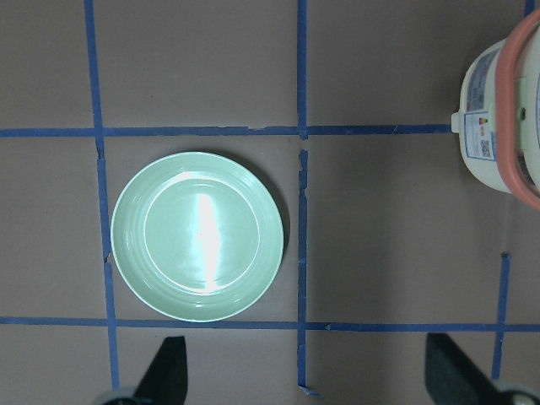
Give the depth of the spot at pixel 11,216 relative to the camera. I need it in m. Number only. 0.487
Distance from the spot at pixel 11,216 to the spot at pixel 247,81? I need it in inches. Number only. 13.4
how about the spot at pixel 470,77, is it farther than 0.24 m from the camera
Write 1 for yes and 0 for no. 1
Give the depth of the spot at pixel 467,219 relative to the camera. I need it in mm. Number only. 462
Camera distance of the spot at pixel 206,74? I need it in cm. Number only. 44.9
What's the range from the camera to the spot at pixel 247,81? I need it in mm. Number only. 449
